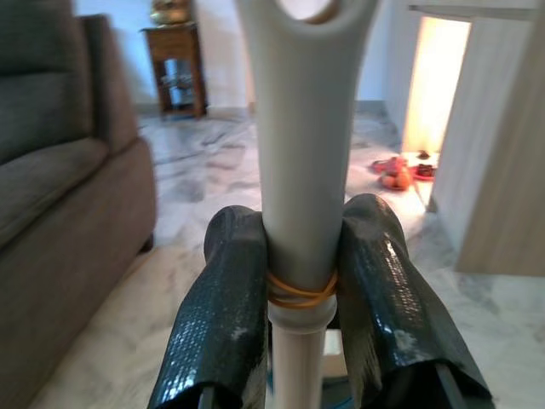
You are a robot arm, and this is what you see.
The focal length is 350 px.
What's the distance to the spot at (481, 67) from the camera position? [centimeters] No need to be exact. Maybe 107 centimeters.
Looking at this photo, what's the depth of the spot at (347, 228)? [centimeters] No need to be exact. Its depth is about 8 centimeters.
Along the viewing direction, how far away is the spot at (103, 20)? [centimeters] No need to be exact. 100 centimeters.
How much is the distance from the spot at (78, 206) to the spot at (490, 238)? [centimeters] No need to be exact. I get 122 centimeters.
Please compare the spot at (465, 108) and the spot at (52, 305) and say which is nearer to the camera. The spot at (52, 305) is the nearer one.
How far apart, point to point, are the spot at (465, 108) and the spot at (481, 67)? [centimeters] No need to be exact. approx 15 centimeters
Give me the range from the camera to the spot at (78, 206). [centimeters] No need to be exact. Maybe 89 centimeters.
